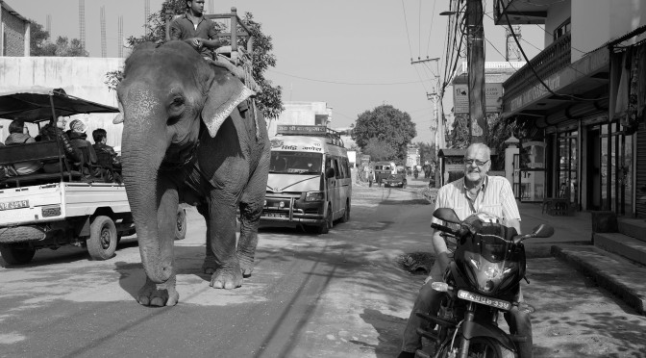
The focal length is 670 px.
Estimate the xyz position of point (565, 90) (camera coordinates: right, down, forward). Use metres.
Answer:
(6.43, -2.33, 17.78)

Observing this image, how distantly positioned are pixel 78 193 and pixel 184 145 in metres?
4.57

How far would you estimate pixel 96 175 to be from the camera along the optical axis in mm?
12109

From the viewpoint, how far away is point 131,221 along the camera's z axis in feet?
42.6

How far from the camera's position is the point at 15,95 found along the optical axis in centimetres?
1062

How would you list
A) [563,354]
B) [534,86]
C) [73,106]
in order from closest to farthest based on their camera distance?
[563,354]
[73,106]
[534,86]

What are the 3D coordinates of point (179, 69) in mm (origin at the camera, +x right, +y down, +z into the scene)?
(-1440, -1093, 6723)

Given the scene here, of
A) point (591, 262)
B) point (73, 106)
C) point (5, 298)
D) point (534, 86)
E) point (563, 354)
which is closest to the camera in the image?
point (563, 354)

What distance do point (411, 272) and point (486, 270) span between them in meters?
7.43

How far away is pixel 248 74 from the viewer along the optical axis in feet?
32.6

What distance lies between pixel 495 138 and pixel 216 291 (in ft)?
118

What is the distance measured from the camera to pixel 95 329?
6.18 meters

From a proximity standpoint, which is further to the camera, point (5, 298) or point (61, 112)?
point (61, 112)

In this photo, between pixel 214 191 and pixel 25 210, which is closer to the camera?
pixel 214 191

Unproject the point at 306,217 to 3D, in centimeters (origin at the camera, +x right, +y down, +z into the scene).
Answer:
(-41, 95, 1644)

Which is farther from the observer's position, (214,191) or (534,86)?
(534,86)

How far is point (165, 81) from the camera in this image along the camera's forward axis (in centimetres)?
649

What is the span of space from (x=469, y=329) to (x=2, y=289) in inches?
249

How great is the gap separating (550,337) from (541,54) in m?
15.2

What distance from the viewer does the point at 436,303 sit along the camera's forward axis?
5.09 meters

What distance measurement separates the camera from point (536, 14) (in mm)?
25625

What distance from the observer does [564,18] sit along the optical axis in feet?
75.0

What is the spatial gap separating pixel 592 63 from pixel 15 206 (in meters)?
11.3
